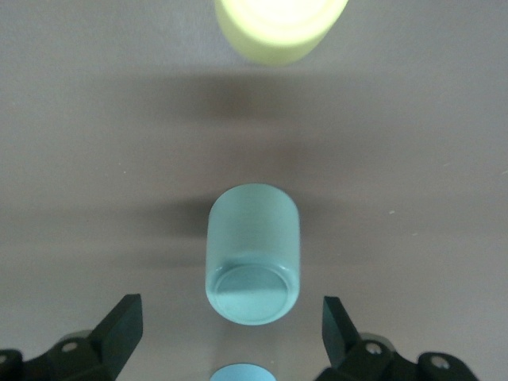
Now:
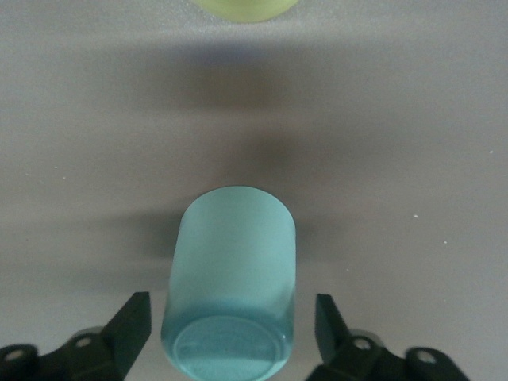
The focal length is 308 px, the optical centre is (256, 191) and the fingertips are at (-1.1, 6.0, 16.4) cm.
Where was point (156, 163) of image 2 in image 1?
[193, 164]
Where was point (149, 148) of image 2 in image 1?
[187, 152]
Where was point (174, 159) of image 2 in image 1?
[207, 161]
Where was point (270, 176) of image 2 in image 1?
[281, 176]
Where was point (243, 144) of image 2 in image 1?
[261, 151]
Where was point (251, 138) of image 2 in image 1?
[267, 146]
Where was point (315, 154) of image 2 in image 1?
[318, 160]
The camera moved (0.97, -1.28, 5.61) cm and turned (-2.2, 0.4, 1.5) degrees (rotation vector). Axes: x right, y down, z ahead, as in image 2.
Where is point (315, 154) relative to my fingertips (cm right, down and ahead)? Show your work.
Same point in image 1: (318, 160)
Lens distortion: small
Corrected for the turn = (318, 160) rotated by (2.2, -0.4, -1.5) degrees = (315, 146)
Shift in y = 146 - 154 = -8 px, too small to triangulate
Depth by eye: about 17.8 cm
Right of the camera = (x - centre x) * depth / focal length = (315 - 256) * 17.8 / 308 = 3.4 cm
Down from the camera = (y - centre y) * depth / focal length = (154 - 191) * 17.8 / 308 = -2.1 cm
Offset = (right, down, depth) - fingertips = (3.4, -2.1, 17.8) - (-1.1, 6.0, 16.4) = (4.5, -8.1, 1.4) cm
Would the fingertips close on that exact spot? no
